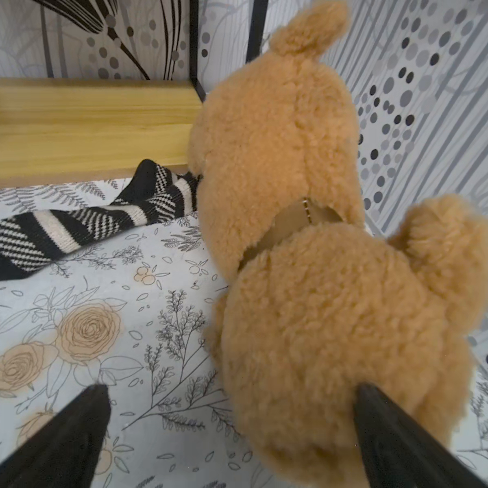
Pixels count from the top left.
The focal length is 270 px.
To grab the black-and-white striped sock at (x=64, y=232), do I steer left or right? Left
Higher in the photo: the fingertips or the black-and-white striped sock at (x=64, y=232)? The black-and-white striped sock at (x=64, y=232)
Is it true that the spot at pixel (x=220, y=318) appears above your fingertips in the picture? Yes
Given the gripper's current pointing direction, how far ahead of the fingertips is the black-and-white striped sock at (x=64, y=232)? 120 mm
